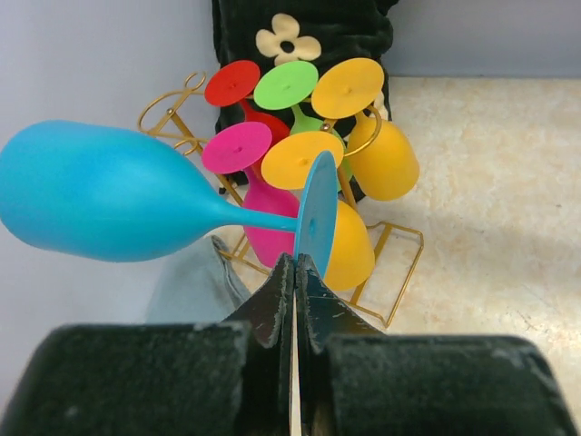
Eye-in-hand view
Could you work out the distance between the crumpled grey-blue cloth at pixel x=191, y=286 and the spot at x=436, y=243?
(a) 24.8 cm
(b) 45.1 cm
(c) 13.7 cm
(b) 45.1 cm

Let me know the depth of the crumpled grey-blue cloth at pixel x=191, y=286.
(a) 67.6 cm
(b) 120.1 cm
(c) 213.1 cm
(a) 67.6 cm

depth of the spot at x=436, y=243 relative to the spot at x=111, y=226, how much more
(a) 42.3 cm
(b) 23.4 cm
(a) 42.3 cm

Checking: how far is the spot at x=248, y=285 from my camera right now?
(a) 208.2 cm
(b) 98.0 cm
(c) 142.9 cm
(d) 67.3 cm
(d) 67.3 cm

